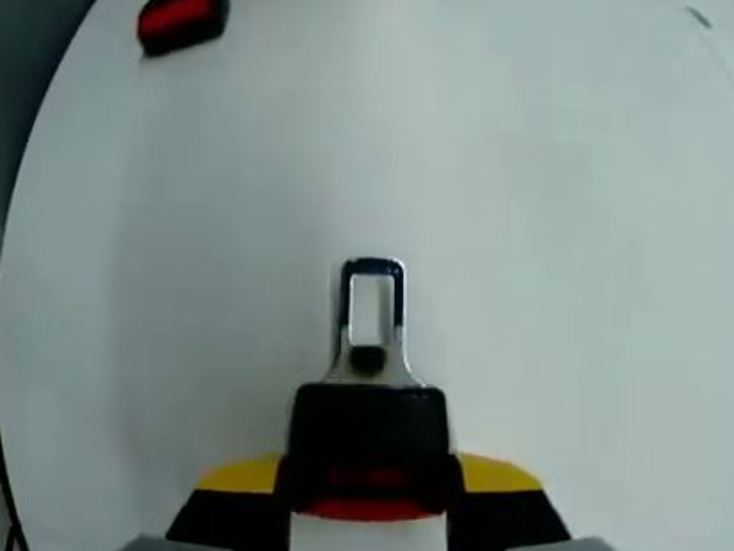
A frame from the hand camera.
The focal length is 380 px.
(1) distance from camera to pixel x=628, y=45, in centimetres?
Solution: Depth: 18.2 centimetres.
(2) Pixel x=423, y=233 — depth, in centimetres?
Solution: Pixel x=423, y=233 sits about 14.7 centimetres away.
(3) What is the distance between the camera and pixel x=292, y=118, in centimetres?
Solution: About 16.0 centimetres.
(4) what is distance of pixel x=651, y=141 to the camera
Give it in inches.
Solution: Close to 6.4 inches.
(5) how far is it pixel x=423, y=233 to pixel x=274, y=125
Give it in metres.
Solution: I'd say 0.084 metres.
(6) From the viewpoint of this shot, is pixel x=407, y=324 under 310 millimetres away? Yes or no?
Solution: yes
